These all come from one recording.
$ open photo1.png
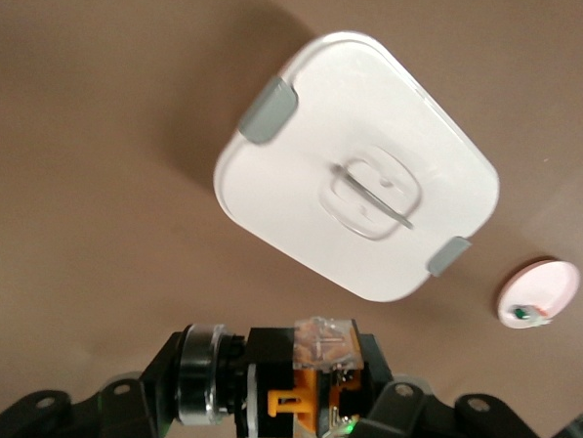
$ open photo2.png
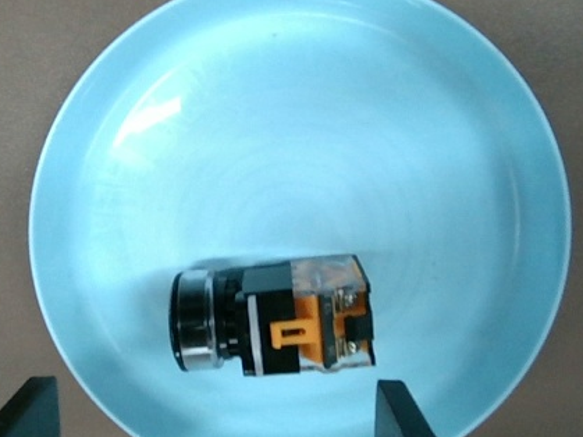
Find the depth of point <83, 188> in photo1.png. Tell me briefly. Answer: Its depth is about 52.0 centimeters.
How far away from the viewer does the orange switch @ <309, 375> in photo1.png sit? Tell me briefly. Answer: Roughly 12.2 centimeters from the viewpoint.
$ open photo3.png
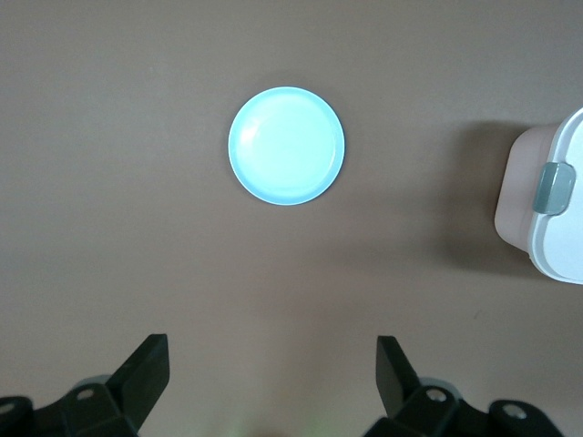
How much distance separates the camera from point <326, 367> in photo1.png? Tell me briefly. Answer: I'd estimate 12.3 centimeters.
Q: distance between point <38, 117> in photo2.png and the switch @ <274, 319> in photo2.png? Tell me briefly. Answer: Roughly 11.3 centimeters.
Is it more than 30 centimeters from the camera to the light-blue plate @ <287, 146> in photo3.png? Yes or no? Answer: yes
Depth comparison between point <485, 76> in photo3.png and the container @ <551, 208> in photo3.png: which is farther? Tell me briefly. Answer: The more distant is point <485, 76> in photo3.png.
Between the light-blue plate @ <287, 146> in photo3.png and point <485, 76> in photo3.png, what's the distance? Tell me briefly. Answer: The distance is about 33.6 centimeters.
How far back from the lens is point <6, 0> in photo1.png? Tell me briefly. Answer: 40.9 centimeters or so.
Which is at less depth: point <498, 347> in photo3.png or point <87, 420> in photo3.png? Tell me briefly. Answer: The closer one is point <87, 420> in photo3.png.
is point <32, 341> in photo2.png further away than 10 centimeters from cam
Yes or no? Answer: yes
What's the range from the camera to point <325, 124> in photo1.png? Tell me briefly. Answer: Maybe 38.4 centimeters.
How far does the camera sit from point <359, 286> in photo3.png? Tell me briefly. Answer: It's roughly 62.5 centimeters from the lens.
